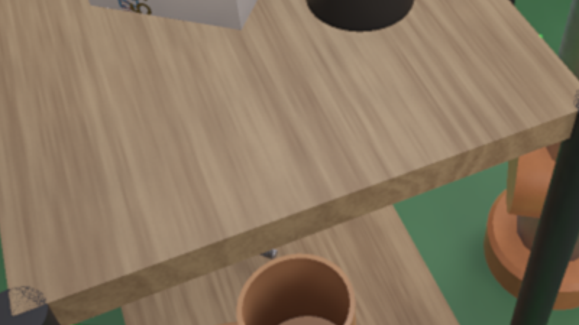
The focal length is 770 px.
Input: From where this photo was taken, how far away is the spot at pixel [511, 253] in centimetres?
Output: 56.1 centimetres
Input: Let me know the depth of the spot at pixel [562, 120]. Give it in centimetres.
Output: 28.2 centimetres
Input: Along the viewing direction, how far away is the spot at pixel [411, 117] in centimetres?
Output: 28.6 centimetres
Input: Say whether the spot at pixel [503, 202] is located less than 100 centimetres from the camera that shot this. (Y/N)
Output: Y
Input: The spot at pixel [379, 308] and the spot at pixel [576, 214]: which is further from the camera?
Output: The spot at pixel [379, 308]
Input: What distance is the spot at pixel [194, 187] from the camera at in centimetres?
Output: 27.4 centimetres
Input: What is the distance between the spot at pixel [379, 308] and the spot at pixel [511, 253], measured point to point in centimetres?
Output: 10.5 centimetres
